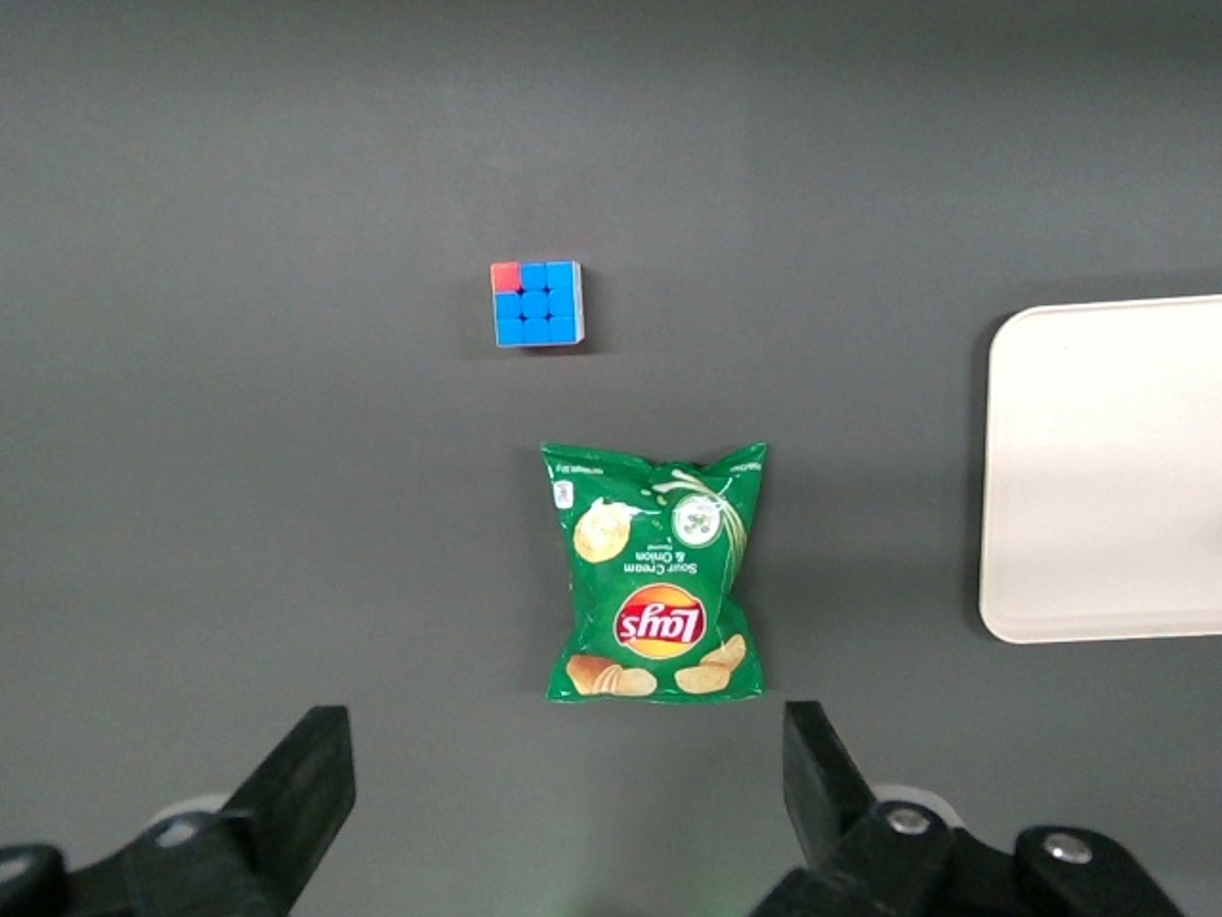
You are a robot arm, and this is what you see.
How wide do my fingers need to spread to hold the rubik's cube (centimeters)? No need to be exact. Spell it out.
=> six centimetres
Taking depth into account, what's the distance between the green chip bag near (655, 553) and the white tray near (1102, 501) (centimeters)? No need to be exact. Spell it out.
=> thirty-five centimetres
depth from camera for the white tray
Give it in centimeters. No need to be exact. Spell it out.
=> fifty-seven centimetres
